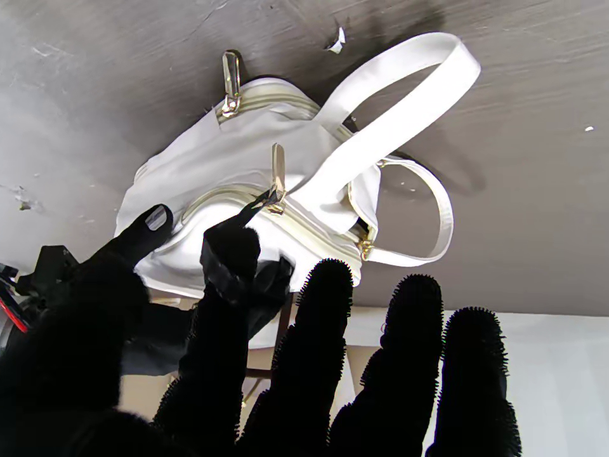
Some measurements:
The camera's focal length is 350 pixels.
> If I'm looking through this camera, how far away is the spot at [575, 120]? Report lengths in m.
0.238 metres or so.
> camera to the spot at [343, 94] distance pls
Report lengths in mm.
228 millimetres, roughly.
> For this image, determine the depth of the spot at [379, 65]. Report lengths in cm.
I'd estimate 21.0 centimetres.
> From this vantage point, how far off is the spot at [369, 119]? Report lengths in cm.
The spot at [369, 119] sits about 25.9 centimetres away.
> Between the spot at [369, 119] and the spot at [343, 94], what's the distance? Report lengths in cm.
It comes to 3.8 centimetres.
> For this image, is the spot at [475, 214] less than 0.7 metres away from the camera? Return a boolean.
True
